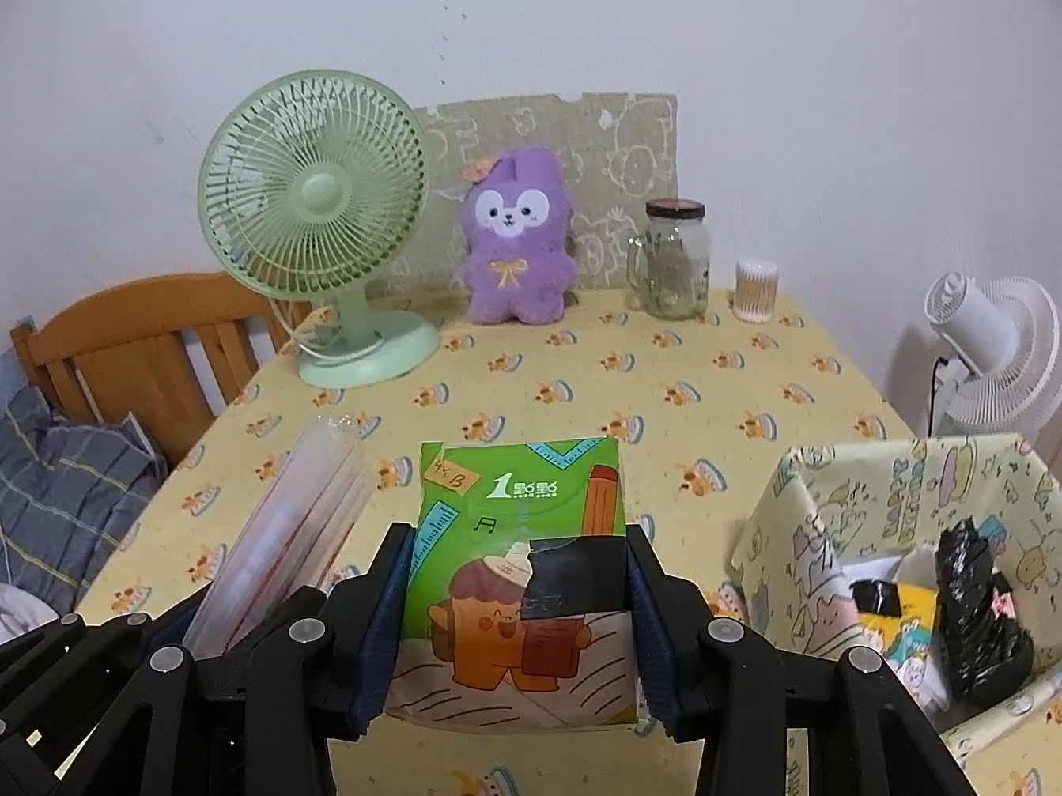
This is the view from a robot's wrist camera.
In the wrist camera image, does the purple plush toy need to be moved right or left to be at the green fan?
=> Left
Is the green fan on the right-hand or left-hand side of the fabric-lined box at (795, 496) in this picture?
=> Left
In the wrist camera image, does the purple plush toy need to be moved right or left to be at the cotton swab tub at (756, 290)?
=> Right
